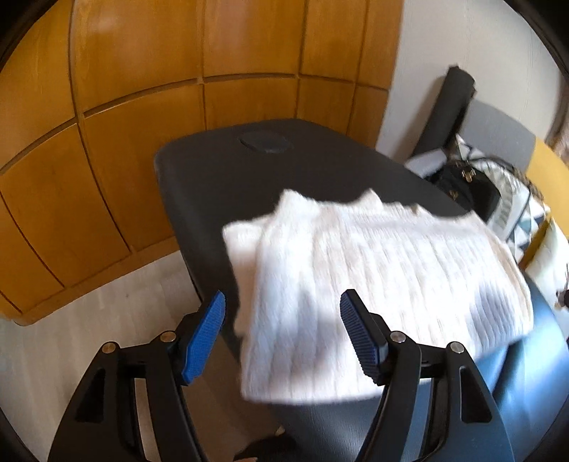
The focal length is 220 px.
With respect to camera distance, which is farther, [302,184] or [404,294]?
[302,184]

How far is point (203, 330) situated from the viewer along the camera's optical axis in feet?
0.275

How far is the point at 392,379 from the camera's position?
0.052 metres

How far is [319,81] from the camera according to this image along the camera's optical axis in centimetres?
74.1

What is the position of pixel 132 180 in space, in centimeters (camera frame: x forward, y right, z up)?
(56.1, -46.4, 18.2)

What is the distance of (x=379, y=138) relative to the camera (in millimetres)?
1227

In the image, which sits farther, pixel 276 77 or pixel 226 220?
pixel 276 77

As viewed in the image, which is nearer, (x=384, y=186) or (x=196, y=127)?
(x=384, y=186)

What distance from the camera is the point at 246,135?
451 millimetres

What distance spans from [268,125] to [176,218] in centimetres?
39.1

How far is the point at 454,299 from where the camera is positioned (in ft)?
0.583

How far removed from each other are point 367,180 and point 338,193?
0.272ft

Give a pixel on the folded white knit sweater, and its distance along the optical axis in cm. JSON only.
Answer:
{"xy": [373, 284], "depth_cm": 18.8}

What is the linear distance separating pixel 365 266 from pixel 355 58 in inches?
42.30

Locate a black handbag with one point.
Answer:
(469,188)

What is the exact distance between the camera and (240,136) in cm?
44.9

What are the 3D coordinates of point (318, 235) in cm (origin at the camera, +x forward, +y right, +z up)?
(23.0, 4.0, 0.4)

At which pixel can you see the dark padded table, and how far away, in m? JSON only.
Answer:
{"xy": [228, 178], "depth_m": 0.320}

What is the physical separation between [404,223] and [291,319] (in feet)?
0.685

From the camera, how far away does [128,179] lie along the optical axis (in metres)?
0.549
